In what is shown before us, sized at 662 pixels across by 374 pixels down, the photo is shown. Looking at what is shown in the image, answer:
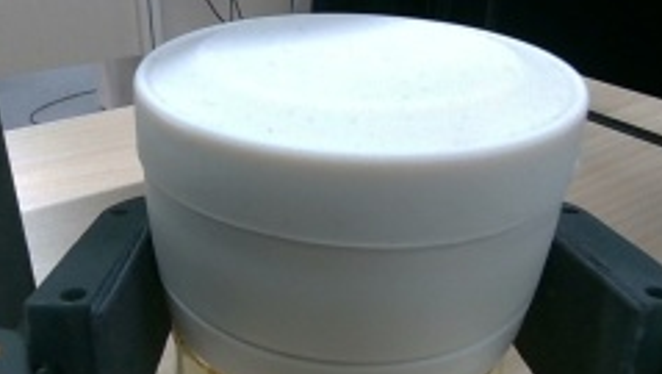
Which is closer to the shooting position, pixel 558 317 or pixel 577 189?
pixel 558 317

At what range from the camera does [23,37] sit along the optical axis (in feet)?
4.017

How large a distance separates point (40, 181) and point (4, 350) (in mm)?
312

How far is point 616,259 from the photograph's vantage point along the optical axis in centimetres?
8.1

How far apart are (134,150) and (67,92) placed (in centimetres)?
187.8

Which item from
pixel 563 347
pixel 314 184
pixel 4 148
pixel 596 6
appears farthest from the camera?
pixel 596 6

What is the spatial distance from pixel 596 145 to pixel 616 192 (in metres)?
0.070

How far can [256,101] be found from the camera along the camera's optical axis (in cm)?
6.2

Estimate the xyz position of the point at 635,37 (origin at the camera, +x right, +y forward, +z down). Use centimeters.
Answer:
(44.9, 92.2, -22.2)

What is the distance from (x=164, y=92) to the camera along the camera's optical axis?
0.064 m

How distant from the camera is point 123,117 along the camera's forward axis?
43.4 cm

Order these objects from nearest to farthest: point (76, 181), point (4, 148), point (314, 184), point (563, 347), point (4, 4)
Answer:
point (314, 184) < point (563, 347) < point (4, 148) < point (76, 181) < point (4, 4)

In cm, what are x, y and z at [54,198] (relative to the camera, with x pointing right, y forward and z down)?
(-15.6, 32.8, 0.6)

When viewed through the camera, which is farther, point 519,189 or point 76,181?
point 76,181

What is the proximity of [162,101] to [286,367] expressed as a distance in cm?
3.2

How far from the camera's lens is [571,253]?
0.272ft

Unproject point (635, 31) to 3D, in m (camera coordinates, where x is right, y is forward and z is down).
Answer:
(0.449, 0.921, -0.230)

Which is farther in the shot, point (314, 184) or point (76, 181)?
point (76, 181)

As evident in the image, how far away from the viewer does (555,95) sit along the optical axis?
0.224ft

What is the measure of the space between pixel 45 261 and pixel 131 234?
22.2 cm

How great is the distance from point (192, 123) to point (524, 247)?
0.038m

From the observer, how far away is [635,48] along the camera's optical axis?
0.926m

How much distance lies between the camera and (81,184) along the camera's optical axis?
13.54 inches
